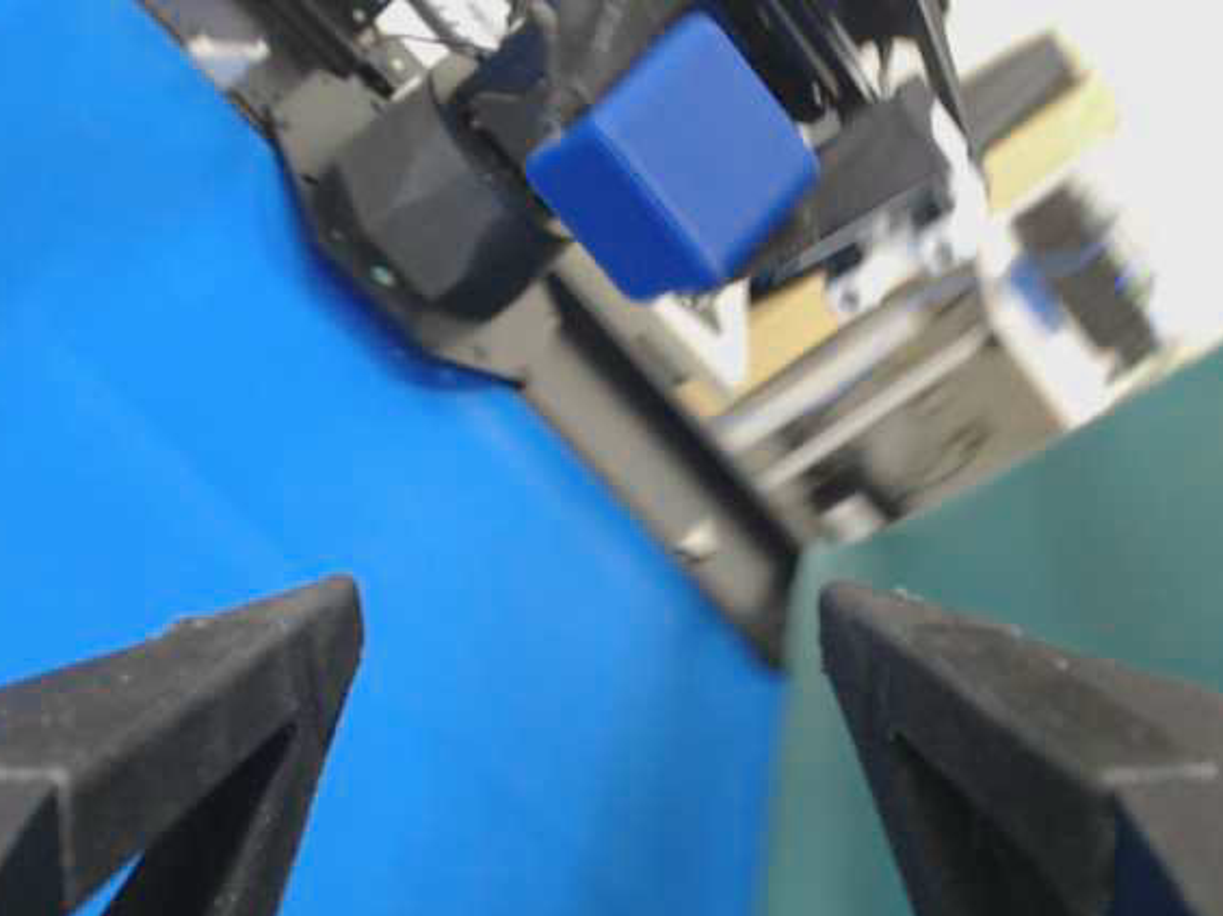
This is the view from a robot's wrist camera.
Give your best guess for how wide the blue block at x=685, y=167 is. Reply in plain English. I'd say 49 mm.
